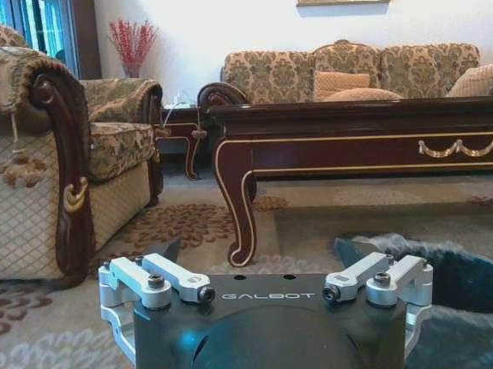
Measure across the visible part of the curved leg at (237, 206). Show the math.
Physical size ≈ 39.8 cm
Opposite edges: (230, 143), (245, 264)
Apparent size = √((245 - 230)² + (264 - 143)²) = 122 px
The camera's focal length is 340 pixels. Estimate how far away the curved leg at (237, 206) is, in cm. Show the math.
Distance = focal length × physical size / apparent size = 340 × 39.8 / 122 = 110.9 cm
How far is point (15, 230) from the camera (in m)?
0.91
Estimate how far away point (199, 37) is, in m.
3.02
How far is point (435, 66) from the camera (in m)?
2.66
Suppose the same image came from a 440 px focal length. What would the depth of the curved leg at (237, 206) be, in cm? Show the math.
Distance = focal length × physical size / apparent size = 440 × 39.8 / 122 = 143.5 cm
